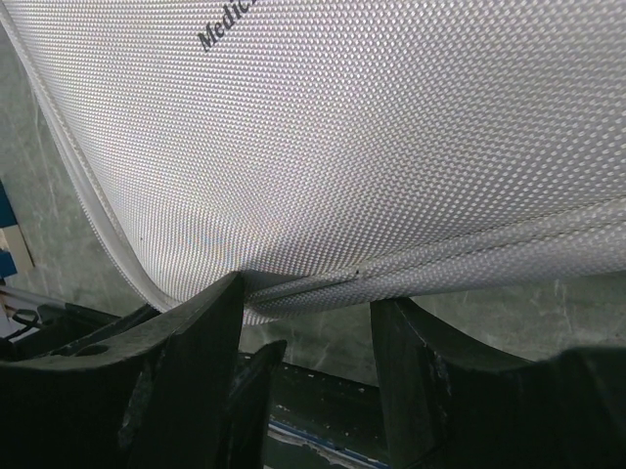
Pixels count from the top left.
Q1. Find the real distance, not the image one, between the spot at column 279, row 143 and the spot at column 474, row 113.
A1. roughly 56 mm

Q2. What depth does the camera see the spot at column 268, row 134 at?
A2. roughly 118 mm

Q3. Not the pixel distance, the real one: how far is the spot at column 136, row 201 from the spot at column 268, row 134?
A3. roughly 75 mm

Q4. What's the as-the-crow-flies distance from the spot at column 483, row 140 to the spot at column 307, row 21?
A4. roughly 56 mm

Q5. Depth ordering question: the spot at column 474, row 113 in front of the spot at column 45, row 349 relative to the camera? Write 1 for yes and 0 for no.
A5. 1

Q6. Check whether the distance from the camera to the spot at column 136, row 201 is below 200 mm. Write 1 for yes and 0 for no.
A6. 1

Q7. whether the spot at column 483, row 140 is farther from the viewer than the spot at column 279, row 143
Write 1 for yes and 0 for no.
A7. 0

